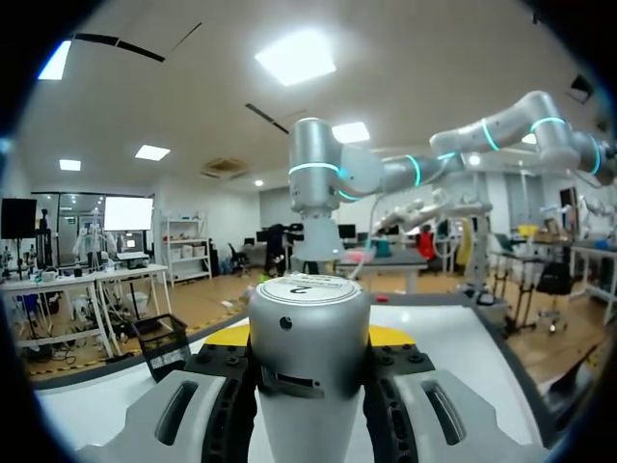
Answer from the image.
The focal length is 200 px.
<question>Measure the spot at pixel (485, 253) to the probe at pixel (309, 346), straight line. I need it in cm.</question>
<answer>About 232.3 cm</answer>
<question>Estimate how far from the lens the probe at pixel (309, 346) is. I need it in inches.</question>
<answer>About 2.6 in</answer>
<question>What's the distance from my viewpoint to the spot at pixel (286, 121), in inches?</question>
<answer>About 102.2 in</answer>
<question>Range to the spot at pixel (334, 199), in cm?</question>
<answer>About 37.6 cm</answer>
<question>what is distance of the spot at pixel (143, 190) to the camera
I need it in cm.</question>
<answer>About 403.2 cm</answer>
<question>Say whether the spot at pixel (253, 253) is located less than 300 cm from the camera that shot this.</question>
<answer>No</answer>
